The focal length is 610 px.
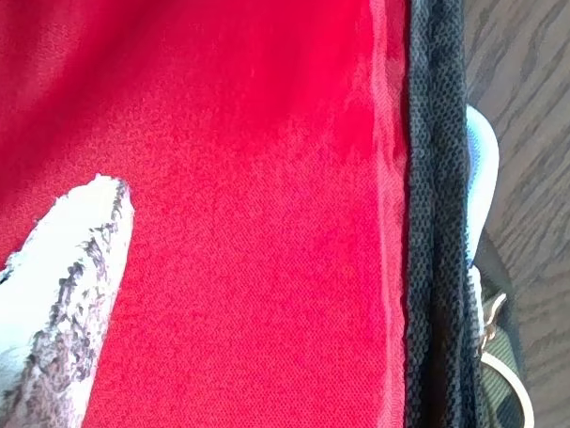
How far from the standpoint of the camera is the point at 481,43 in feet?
0.626

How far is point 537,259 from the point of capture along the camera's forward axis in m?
0.243

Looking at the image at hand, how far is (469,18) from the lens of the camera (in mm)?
187

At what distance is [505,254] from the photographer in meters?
0.245

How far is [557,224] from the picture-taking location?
0.755 feet

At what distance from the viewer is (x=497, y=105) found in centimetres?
20.3

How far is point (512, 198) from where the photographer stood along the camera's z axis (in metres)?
0.226

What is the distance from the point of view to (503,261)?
247mm
